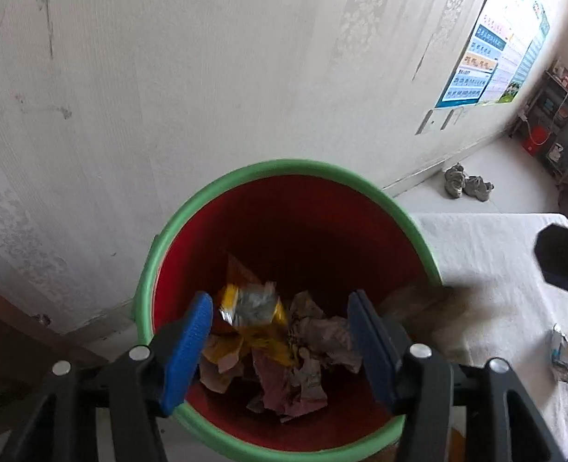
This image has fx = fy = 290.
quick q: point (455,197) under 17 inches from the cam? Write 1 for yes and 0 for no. 0
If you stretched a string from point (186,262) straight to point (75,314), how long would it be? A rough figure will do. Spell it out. sixteen inches
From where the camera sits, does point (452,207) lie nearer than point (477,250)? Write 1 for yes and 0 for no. 0
